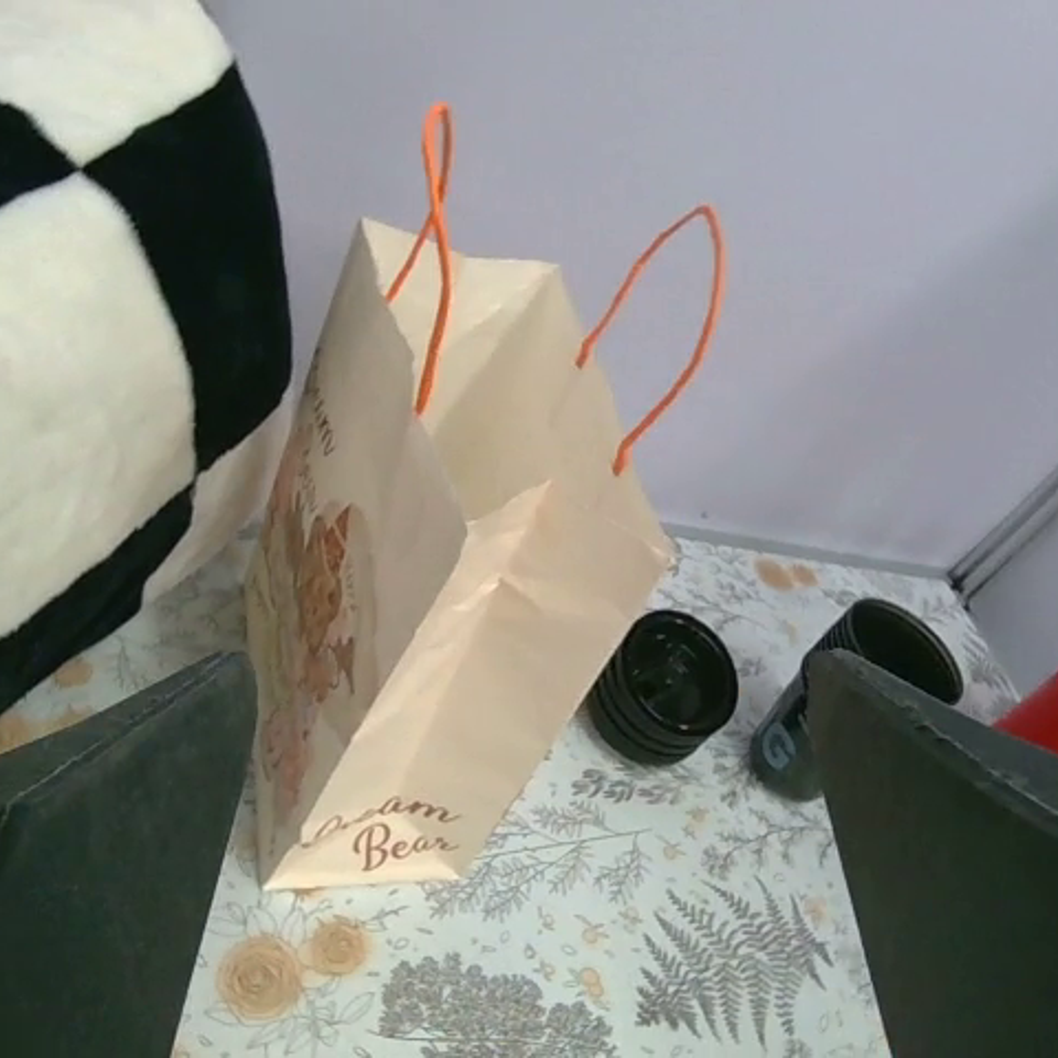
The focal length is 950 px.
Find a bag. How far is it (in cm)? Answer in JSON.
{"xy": [463, 556], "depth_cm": 35.1}
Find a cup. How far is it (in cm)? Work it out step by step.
Location: (664, 695)
Endpoints: (624, 754), (711, 629)
Size in the image = √((711 - 624)² + (754 - 629)²) = 152 px
True size ≈ 10.5 cm
Depth = focal length × true size / size in the image = 950 × 10.5 / 152 = 65.6 cm
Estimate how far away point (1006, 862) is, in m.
0.09
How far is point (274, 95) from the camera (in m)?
0.54
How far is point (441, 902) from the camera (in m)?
0.52
